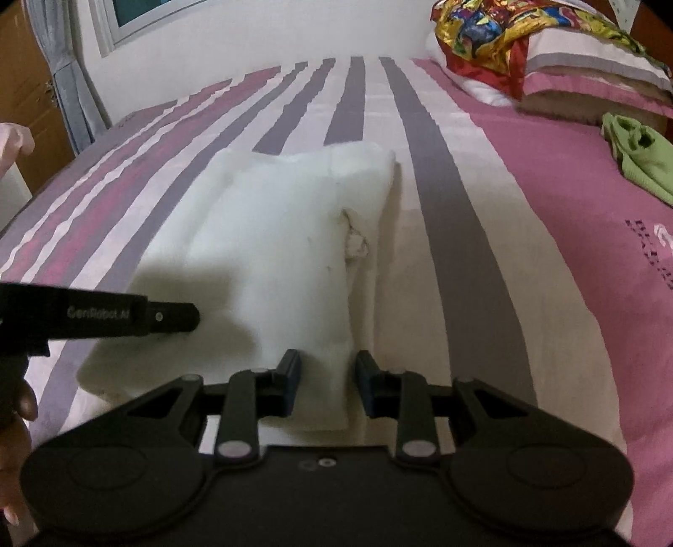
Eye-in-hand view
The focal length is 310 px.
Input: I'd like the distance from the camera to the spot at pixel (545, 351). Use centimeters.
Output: 15.1 centimeters
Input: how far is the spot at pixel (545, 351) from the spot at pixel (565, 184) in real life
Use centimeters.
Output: 24.3 centimeters
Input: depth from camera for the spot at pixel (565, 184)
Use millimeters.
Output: 270 millimeters
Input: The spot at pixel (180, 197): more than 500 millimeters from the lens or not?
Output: no
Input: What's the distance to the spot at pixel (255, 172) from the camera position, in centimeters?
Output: 28.4 centimeters
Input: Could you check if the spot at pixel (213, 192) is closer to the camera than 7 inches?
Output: no
